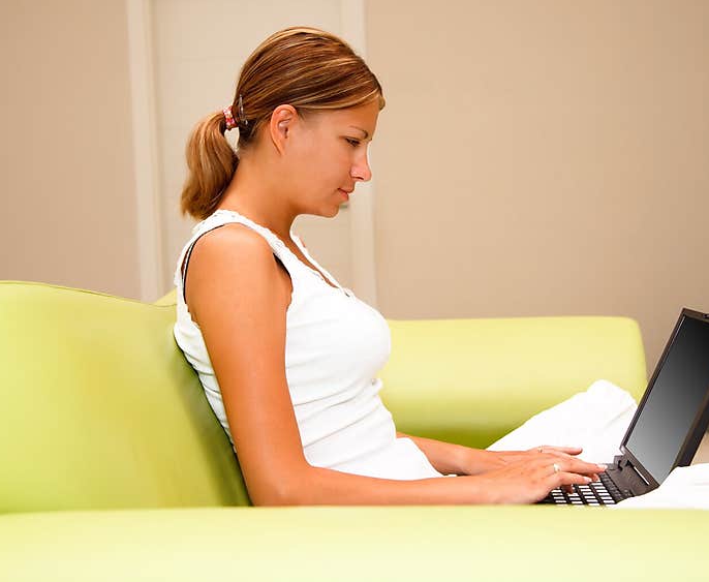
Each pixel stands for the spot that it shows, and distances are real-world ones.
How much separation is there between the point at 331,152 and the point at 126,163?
4210 millimetres

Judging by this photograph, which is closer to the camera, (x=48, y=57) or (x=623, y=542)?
(x=623, y=542)

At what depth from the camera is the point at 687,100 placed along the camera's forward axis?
16.6ft

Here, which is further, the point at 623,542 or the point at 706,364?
the point at 706,364

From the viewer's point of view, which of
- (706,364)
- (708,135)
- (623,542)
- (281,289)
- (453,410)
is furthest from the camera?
(708,135)

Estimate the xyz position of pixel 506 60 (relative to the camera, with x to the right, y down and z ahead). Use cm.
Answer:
(81, -122, 512)

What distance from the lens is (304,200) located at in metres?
1.40

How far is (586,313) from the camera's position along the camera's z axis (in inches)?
200

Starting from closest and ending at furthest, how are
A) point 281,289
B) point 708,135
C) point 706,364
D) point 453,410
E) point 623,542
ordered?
point 623,542
point 281,289
point 706,364
point 453,410
point 708,135

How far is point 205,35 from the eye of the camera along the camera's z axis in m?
5.35

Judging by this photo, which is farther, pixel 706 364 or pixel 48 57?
pixel 48 57

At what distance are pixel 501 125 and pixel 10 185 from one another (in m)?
2.75

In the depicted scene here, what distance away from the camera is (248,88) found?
4.47 feet

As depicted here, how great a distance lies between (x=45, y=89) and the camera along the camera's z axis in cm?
542

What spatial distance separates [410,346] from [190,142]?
0.86m

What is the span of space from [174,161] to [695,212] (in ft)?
9.33

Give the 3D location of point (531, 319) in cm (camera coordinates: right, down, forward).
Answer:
(41, 7, 223)

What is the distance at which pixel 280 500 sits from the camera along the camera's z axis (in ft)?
3.40

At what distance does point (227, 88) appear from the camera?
212 inches

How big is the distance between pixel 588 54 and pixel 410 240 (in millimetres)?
1350

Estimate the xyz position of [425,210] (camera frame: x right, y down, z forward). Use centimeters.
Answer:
(38, -43, 522)

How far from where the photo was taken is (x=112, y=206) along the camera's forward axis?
5393 mm

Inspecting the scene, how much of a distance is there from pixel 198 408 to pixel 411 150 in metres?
4.11
